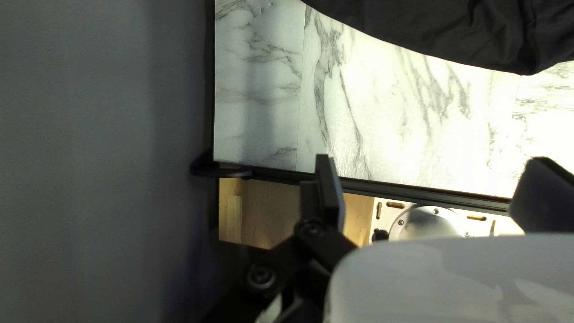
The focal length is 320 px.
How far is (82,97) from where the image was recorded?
14.32 inches

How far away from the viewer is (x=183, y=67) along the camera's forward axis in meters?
0.521

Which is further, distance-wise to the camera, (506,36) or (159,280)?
(159,280)

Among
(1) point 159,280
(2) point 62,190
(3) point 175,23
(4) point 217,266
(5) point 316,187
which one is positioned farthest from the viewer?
(4) point 217,266

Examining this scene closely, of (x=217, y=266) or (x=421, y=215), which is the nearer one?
(x=421, y=215)

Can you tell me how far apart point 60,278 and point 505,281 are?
1.435ft

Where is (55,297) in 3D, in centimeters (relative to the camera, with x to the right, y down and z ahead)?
(-26.2, 14.4, 36.2)

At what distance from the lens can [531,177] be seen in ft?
0.446

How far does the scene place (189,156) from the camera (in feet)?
1.879

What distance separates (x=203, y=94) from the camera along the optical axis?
0.575 metres

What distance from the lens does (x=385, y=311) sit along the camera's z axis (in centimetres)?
6.4

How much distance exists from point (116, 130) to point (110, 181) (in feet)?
0.217

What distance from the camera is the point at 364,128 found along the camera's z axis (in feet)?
1.679

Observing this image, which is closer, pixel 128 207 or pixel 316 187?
pixel 316 187

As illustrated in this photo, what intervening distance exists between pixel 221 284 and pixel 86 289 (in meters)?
0.388

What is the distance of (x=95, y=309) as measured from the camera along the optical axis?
418 millimetres

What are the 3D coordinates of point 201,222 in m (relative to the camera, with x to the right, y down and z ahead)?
(-0.172, 0.104, 0.642)

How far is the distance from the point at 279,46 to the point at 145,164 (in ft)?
0.912

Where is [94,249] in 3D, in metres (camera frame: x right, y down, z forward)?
(-0.243, 0.100, 0.405)

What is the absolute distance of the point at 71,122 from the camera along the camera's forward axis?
353 mm

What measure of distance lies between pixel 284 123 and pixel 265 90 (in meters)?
0.064

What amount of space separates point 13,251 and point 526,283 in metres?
0.406

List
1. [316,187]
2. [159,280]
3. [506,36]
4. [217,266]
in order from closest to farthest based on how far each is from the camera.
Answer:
[316,187] → [506,36] → [159,280] → [217,266]
